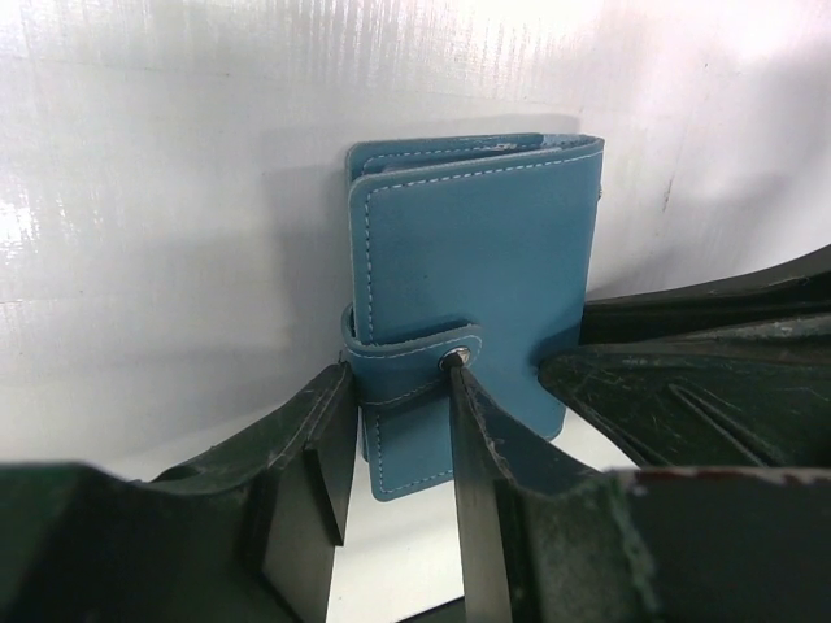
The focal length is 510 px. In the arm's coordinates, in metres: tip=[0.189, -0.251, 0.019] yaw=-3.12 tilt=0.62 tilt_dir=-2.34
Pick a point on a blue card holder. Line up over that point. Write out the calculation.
Blue card holder: pixel (471, 227)
Spot straight below the gripper: (405, 371)
Offset right in the image ≈ 0.014 m
Offset up in the image ≈ 0.045 m
Image right, in the arm's axes = (cos(yaw), sin(yaw)) = (cos(-3.12), sin(-3.12)) = (-1.000, -0.022)
Image up, in the arm's axes = (-sin(yaw), cos(yaw)) = (0.022, -1.000)
Move = offset right · image right + offset up · image up = 0.014 · (-1.000, -0.022) + 0.045 · (0.022, -1.000) = (-0.013, -0.045) m
New position = tip + move = (0.189, -0.251) + (-0.013, -0.045) = (0.176, -0.296) m
Distance to move = √((-0.013)² + (-0.045)²) = 0.047 m
Lined up already (within 0.02 m)? 0.047 ≥ 0.02, so no
